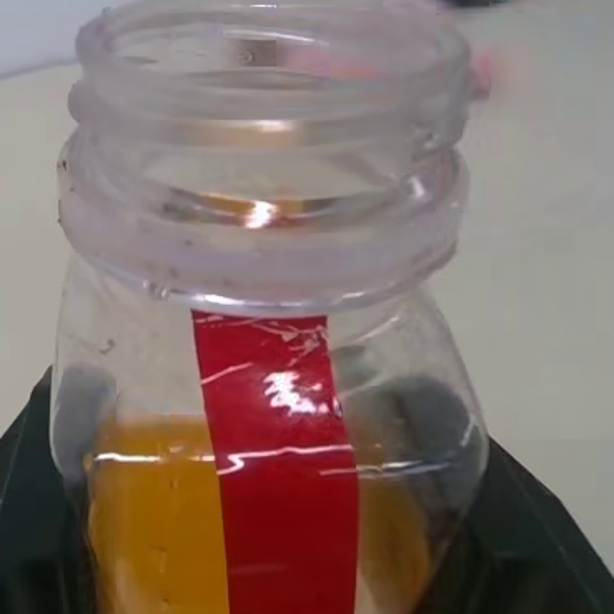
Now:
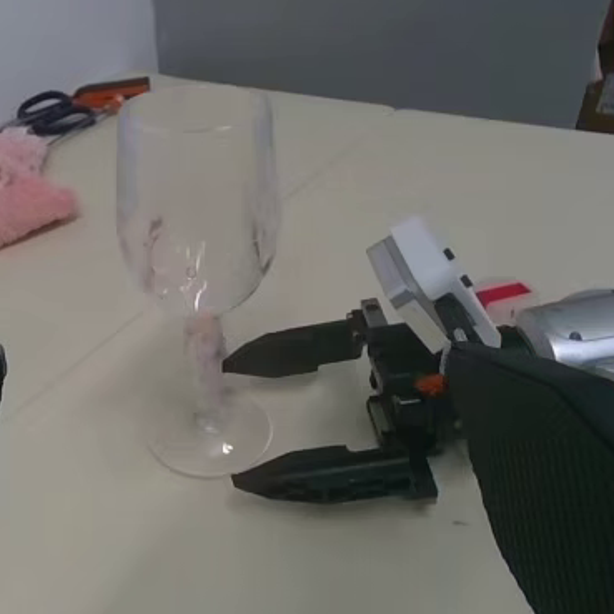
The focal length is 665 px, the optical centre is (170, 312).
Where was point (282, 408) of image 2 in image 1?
out of view
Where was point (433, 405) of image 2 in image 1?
out of view
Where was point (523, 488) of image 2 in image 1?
on the gripper
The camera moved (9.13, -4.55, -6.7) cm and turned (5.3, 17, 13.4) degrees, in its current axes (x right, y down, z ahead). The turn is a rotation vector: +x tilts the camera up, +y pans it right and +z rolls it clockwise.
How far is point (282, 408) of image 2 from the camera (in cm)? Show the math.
Same point in image 1: out of view, so can't triangulate
Depth ≈ 35.0 cm
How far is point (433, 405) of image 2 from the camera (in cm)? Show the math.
Same point in image 1: out of view, so can't triangulate
Depth ≈ 26.9 cm
